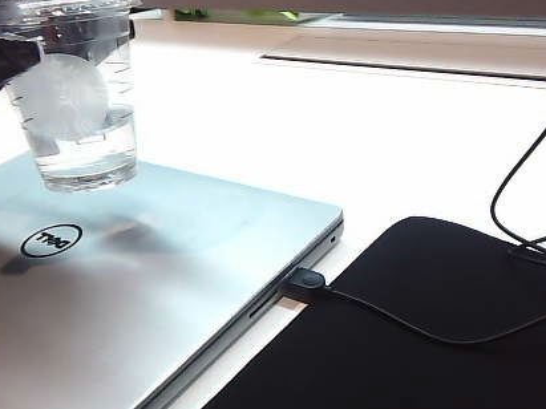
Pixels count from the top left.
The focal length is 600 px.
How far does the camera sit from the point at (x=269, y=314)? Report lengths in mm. 330
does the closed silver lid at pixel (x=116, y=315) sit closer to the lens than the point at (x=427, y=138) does yes
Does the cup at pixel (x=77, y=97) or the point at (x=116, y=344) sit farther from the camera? cup at pixel (x=77, y=97)
